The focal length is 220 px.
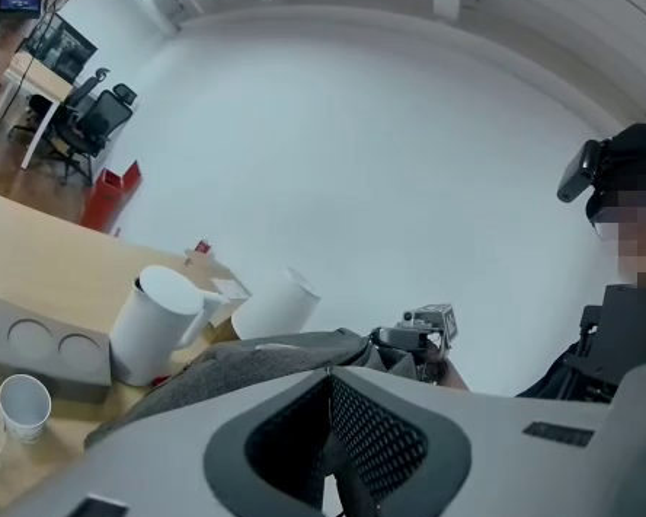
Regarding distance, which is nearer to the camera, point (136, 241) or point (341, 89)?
point (341, 89)

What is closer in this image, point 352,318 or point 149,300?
point 149,300

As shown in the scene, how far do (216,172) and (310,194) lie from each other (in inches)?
23.15

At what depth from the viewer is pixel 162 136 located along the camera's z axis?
4.397 feet

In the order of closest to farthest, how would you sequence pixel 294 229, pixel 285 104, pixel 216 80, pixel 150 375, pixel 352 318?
pixel 150 375
pixel 352 318
pixel 294 229
pixel 285 104
pixel 216 80

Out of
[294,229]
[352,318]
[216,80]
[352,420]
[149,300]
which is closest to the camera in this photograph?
[352,420]

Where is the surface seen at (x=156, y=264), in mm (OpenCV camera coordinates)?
(-646, 27, 737)

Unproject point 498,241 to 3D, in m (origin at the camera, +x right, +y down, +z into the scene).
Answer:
(0.649, -0.060, 0.681)

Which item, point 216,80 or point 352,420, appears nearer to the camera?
point 352,420

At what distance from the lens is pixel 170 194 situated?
3.755 ft

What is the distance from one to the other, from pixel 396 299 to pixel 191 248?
3.208ft

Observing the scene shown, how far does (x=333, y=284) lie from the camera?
2.631 ft

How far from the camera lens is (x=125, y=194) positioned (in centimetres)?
129.7

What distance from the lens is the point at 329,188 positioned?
0.883m

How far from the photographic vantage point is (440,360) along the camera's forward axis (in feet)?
1.068

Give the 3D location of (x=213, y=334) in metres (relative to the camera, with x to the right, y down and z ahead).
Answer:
(-0.351, 0.244, 0.645)

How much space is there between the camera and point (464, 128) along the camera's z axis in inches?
30.93

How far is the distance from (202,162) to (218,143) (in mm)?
145

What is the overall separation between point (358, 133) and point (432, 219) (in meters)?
0.513

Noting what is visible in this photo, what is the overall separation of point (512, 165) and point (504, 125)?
0.742 feet

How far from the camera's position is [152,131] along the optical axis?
1412 mm

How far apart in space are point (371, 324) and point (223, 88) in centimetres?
178.8

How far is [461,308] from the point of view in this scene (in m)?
0.677
